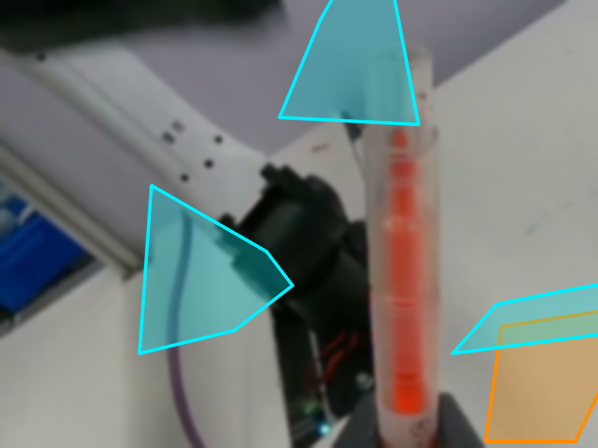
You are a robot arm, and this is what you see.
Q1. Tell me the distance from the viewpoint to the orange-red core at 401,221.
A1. Maybe 9.7 cm.

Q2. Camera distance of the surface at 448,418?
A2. Its depth is about 12.1 cm.

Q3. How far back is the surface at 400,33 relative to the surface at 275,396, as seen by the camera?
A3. 18.1 cm, approximately.

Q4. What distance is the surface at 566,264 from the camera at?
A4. Estimated at 49.7 cm.

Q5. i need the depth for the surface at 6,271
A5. Approximately 109.8 cm.

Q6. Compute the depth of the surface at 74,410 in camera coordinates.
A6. 76.0 cm from the camera.

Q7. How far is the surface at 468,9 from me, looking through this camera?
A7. About 75.7 cm.

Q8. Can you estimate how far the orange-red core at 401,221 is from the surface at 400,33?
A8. About 70.7 cm, straight-line.

